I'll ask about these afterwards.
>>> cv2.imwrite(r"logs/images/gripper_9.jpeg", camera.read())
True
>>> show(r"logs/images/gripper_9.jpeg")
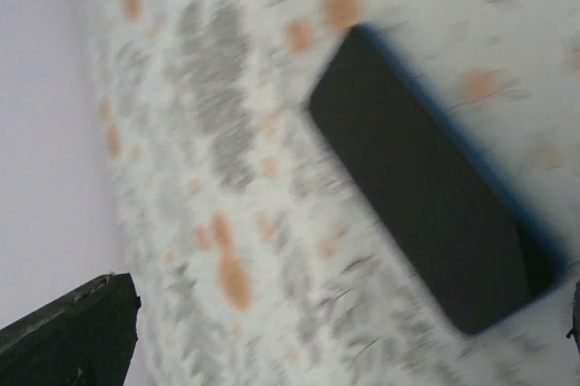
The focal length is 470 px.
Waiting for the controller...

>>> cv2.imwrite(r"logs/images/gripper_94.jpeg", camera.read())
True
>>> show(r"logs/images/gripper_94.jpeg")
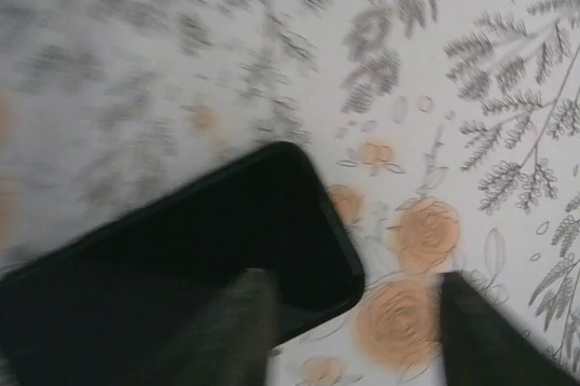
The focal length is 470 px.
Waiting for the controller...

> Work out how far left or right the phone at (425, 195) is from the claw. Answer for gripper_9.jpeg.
3.4 cm right
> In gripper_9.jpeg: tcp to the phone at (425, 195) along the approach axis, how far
11.2 cm
